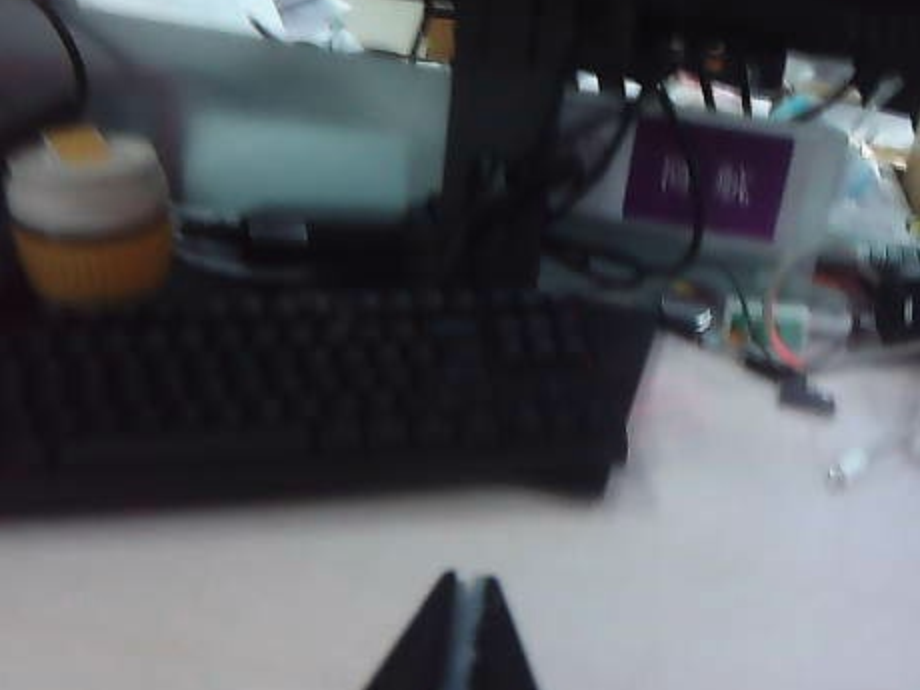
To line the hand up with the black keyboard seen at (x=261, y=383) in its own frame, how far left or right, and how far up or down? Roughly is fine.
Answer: Left by 6 in, down by 9 in.
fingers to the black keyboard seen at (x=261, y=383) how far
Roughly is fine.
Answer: Roughly 17 in.
